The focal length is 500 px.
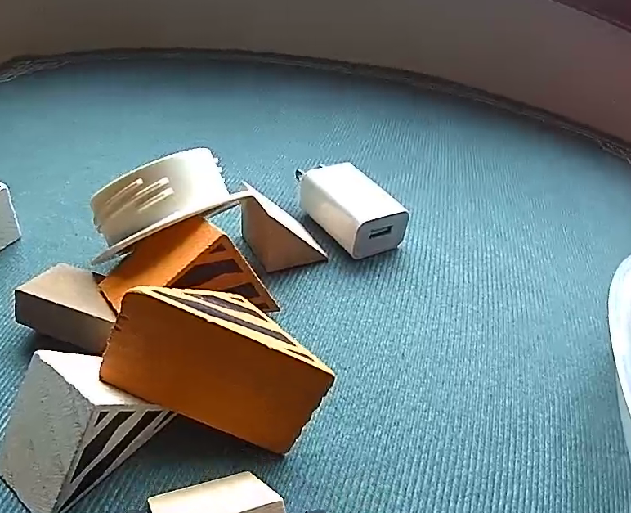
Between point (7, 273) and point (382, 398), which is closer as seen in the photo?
point (382, 398)

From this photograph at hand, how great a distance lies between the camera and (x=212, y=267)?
154 mm

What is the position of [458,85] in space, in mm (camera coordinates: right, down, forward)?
(146, -178, 477)

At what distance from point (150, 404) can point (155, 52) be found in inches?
18.40

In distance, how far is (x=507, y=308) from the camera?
204mm

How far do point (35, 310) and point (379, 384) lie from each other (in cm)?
12.0

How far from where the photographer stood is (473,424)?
0.501ft

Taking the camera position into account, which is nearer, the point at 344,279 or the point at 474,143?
the point at 344,279

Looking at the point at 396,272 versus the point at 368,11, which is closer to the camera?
the point at 396,272

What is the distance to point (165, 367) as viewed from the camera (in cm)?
12.5

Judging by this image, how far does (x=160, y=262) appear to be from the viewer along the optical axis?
0.155m

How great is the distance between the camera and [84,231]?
8.65 inches

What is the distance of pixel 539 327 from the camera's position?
0.197m

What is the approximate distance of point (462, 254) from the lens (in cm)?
23.2

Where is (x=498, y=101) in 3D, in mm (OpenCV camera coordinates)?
(181, -161, 461)

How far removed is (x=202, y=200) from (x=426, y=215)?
0.130m

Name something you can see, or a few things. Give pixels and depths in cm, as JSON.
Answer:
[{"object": "white charger", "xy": [355, 209], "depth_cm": 20.9}, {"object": "orange striped wedge", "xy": [220, 367], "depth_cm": 12.7}, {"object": "white striped wedge", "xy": [77, 445], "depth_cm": 10.8}, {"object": "cream lid", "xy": [163, 200], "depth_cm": 16.2}]

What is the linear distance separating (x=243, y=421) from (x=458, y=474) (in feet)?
0.219
